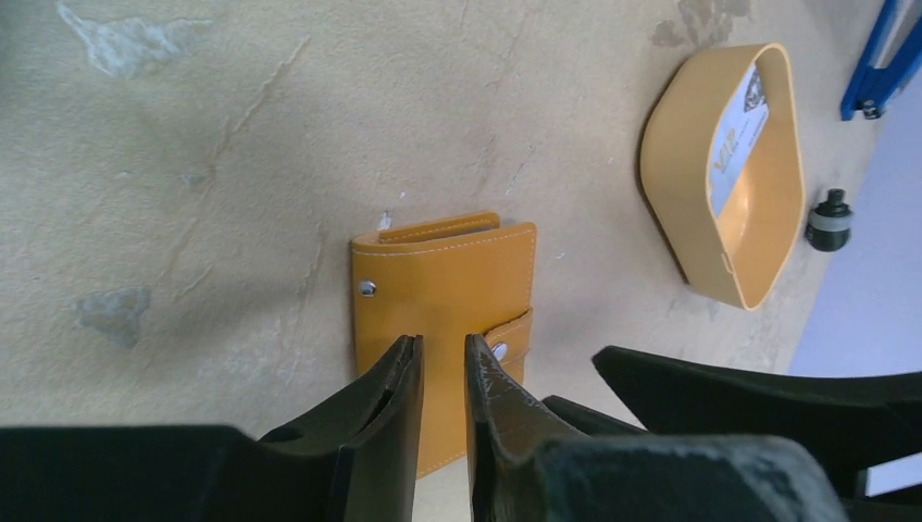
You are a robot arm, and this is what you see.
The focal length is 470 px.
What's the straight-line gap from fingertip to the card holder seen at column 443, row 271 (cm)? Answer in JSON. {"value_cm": 3.3}
